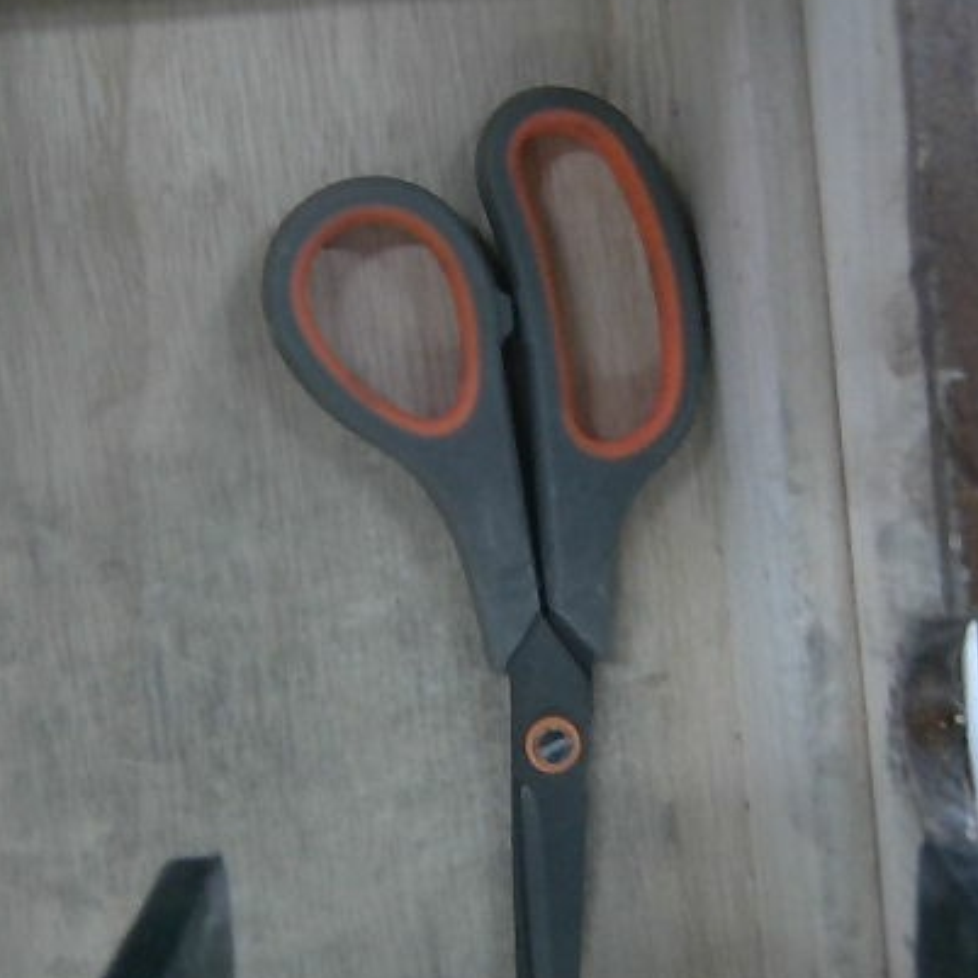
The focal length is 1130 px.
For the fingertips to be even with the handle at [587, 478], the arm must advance 52mm.
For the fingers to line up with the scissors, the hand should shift 3mm to the left.
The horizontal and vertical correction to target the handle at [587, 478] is 7mm to the right and 51mm up.
